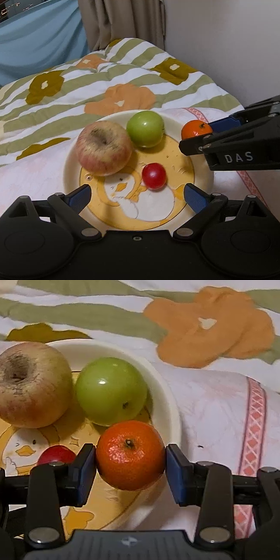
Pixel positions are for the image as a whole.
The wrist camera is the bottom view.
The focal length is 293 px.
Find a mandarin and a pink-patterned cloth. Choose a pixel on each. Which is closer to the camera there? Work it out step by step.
Mandarin: pixel (131, 454), depth ≈ 12.7 cm
Pink-patterned cloth: pixel (222, 411), depth ≈ 23.6 cm
Compare the depths: 12.7 < 23.6
Closer to the camera: mandarin
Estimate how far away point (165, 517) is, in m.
0.188
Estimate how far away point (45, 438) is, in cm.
24.1
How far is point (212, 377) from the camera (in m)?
0.272
